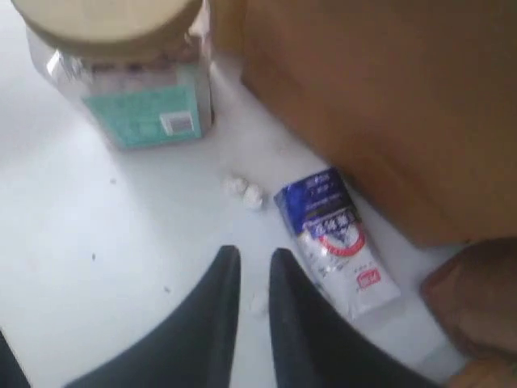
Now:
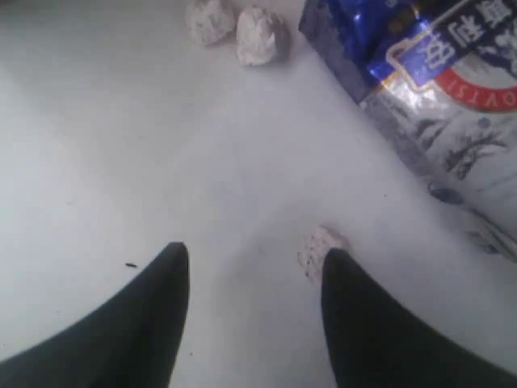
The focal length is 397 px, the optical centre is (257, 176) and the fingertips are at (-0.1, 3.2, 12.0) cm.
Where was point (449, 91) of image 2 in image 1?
[322, 244]
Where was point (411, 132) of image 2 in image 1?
[308, 255]
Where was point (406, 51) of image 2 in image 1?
[310, 226]
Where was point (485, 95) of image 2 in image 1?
[333, 249]
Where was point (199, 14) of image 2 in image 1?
[231, 184]
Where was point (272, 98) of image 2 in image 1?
[255, 225]
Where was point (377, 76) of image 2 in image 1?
[299, 231]
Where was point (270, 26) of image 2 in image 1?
[261, 195]
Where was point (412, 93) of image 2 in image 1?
[310, 241]
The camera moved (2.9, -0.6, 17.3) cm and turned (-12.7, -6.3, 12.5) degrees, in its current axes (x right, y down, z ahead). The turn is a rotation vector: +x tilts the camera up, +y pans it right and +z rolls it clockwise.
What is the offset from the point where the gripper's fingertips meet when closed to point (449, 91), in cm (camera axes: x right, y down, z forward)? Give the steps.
In image 1: (322, 244)
Lens distortion: small
Corrected for the turn = (322, 244) rotated by (12.7, 6.3, -12.5) degrees = (371, 136)
Parallax in x = 371 - 449 = -78 px
Pixels from centre = 371 - 257 = 114 px
Depth = (focal length · move right - pixels from centre · move ahead) / parallax = (397 · 2.9 - 114 · 17.3) / (-78) = (1151.3 - 1972.2) / (-78) = -820.9 / (-78) = 10.5 cm
Right of the camera = (x - centre x) · depth / focal length = (449 - 257) · 10.5 / 397 = 5.1 cm
Down from the camera = (y - centre y) · depth / focal length = (91 - 176) · 10.5 / 397 = -2.2 cm
Offset = (right, down, depth) - fingertips = (5.1, -2.2, 10.5) - (-0.1, 3.2, 12.0) = (5.2, -5.4, -1.5) cm
If I closed now, would that point be between the fingertips? no
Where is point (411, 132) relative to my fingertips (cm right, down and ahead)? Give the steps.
In image 1: (308, 255)
Lens distortion: small
Corrected for the turn = (308, 255) rotated by (12.7, 6.3, -12.5) degrees = (358, 150)
Parallax in x = 358 - 411 = -53 px
Pixels from centre = 358 - 257 = 101 px
Depth = (focal length · move right - pixels from centre · move ahead) / parallax = (397 · 2.9 - 101 · 17.3) / (-53) = (1151.3 - 1747.3) / (-53) = -596 / (-53) = 11.2 cm
Right of the camera = (x - centre x) · depth / focal length = (411 - 257) · 11.2 / 397 = 4.3 cm
Down from the camera = (y - centre y) · depth / focal length = (132 - 176) · 11.2 / 397 = -1.2 cm
Offset = (right, down, depth) - fingertips = (4.3, -1.2, 11.2) - (-0.1, 3.2, 12.0) = (4.4, -4.4, -0.8) cm
If I closed now, would that point be between the fingertips? no
